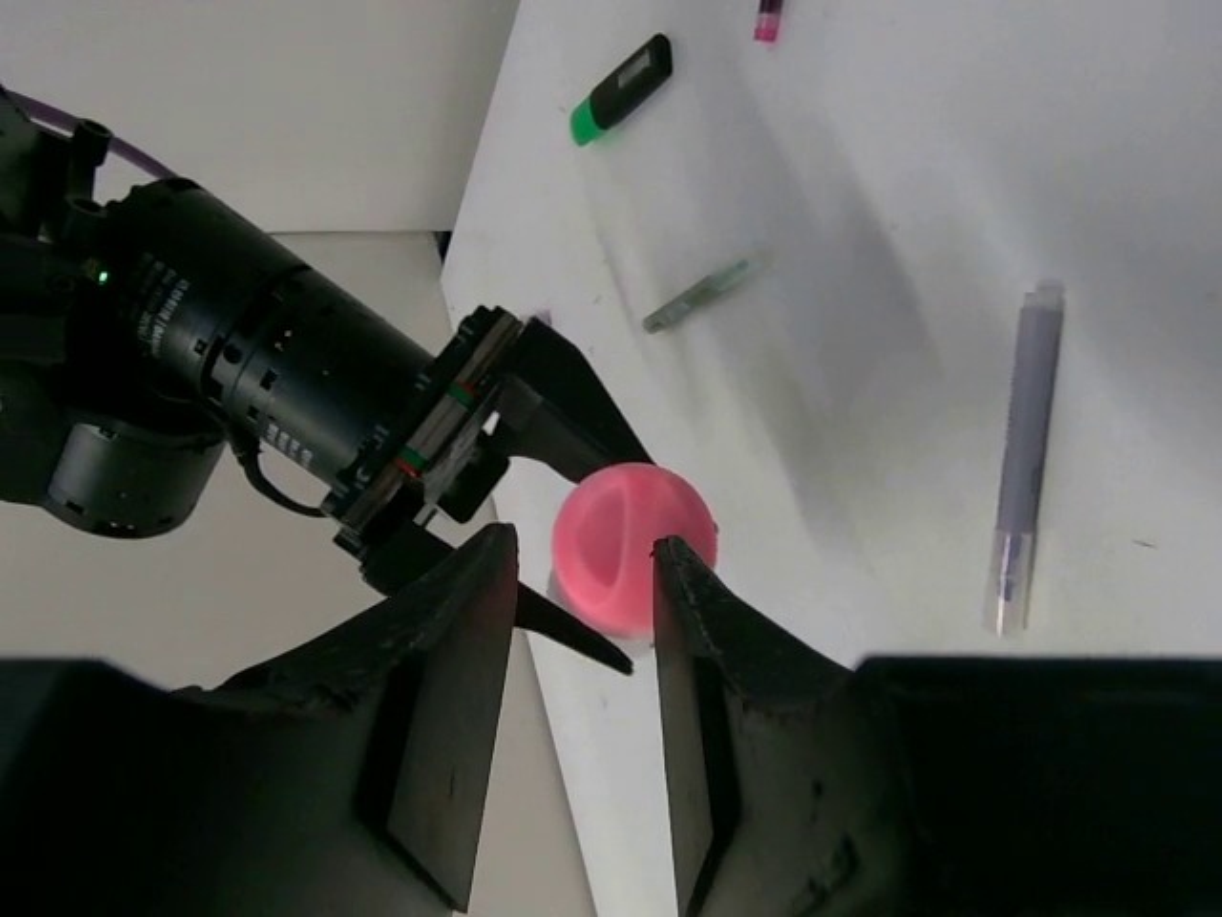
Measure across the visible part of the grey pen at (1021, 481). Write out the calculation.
True size ≈ 12.4 cm
Edge pixels: (1003, 635), (1045, 283)
Size in pixels = √((1045 − 1003)² + (635 − 283)²) = 354 px
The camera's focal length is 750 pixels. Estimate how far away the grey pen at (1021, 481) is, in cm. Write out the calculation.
Distance from the camera = focal length × true size / size in pixels = 750 × 12.4 / 354 = 26.3 cm
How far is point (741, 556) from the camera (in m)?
0.41
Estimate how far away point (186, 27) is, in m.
0.59
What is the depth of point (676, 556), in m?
0.13
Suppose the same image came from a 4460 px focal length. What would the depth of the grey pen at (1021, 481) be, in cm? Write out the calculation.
Distance from the camera = focal length × true size / size in pixels = 4460 × 12.4 / 354 = 156.2 cm
